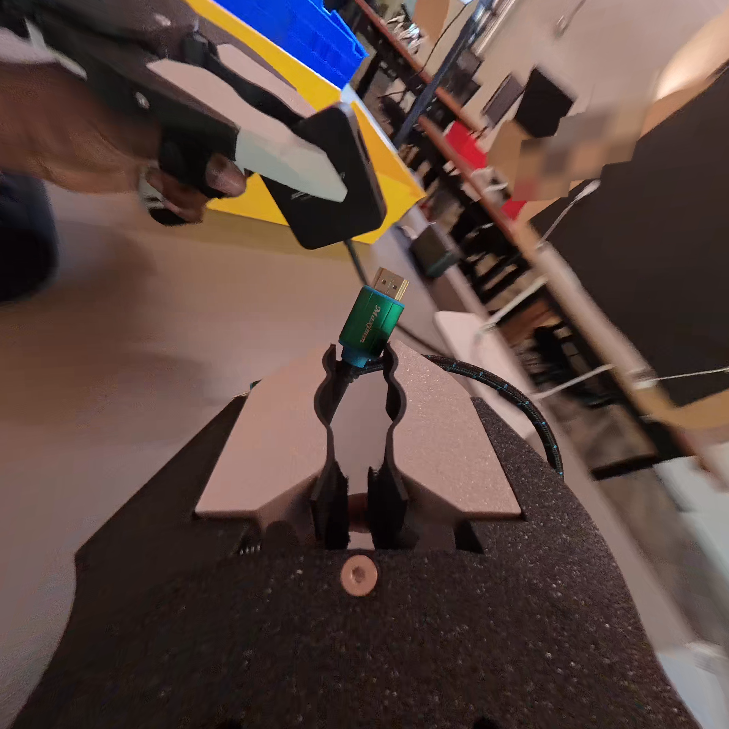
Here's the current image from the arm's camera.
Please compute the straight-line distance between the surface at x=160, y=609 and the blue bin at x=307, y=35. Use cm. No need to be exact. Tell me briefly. Somewhere around 79 cm.
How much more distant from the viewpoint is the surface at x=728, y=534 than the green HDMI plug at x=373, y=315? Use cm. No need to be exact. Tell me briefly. That's about 302 cm.
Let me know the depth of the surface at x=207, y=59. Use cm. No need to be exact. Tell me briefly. 15 cm, roughly.
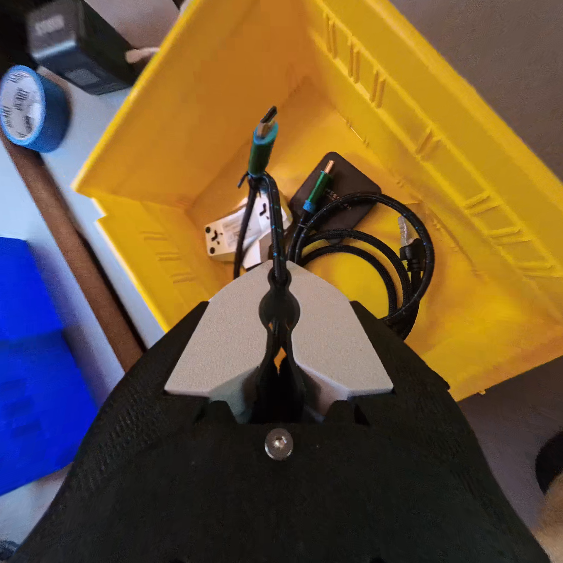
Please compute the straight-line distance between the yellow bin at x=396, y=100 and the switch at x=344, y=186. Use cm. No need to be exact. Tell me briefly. Somewhere around 7 cm.
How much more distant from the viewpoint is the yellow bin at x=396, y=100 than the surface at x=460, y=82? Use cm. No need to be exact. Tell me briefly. That's about 3 cm.
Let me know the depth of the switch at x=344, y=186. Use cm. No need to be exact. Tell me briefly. 20 cm, roughly.
